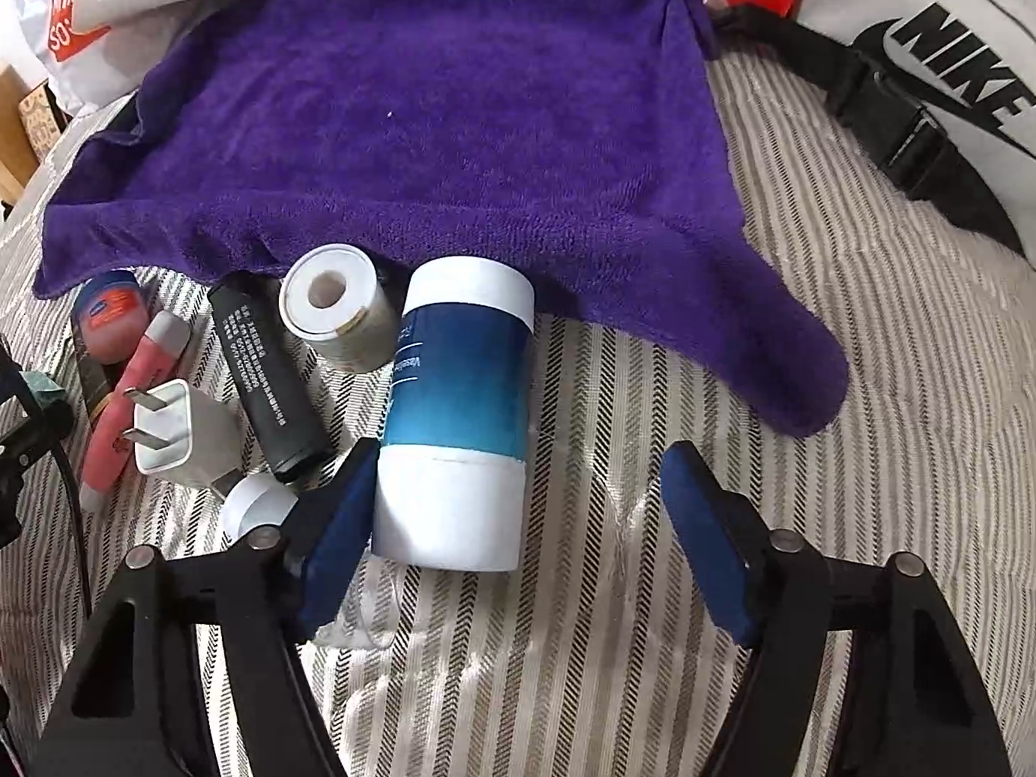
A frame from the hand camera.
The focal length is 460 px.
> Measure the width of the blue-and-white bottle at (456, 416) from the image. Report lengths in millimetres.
34mm.
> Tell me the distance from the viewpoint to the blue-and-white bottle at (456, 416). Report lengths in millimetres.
100mm.
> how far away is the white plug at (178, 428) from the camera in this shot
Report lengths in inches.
4.1in.
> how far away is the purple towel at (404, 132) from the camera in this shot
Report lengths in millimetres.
186mm.
